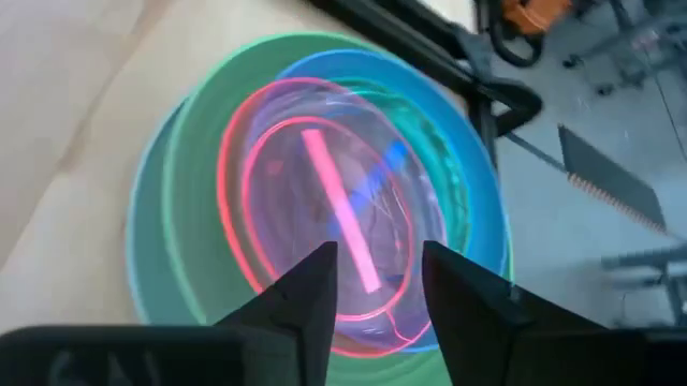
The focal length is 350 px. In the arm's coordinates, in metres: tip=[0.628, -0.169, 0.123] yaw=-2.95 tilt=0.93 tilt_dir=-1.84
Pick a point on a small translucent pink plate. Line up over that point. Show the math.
Small translucent pink plate: pixel (290, 161)
Spot straight below the gripper: (261, 302)
Gap right in the image: about -0.008 m (as if seen from straight overhead; perspective puts the point's pixel right of the landing spot)
Gap up in the image: about 0.064 m
Image right, in the arm's axes = (cos(yaw), sin(yaw)) = (cos(-2.95), sin(-2.95)) = (-0.982, -0.190)
Image up, in the arm's axes = (-sin(yaw), cos(yaw)) = (0.190, -0.982)
Move = gap right * image right + gap up * image up = -0.008 * (-0.982, -0.190) + 0.064 * (0.190, -0.982) = (0.020, -0.061) m
Target = tip + move = (0.628, -0.169) + (0.020, -0.061) = (0.648, -0.230) m
Length of the move = sqrt(0.020^2 + (-0.061)^2) = 0.064 m
Lined up before the move (within 0.02 m)? 0.064 >= 0.02, so no
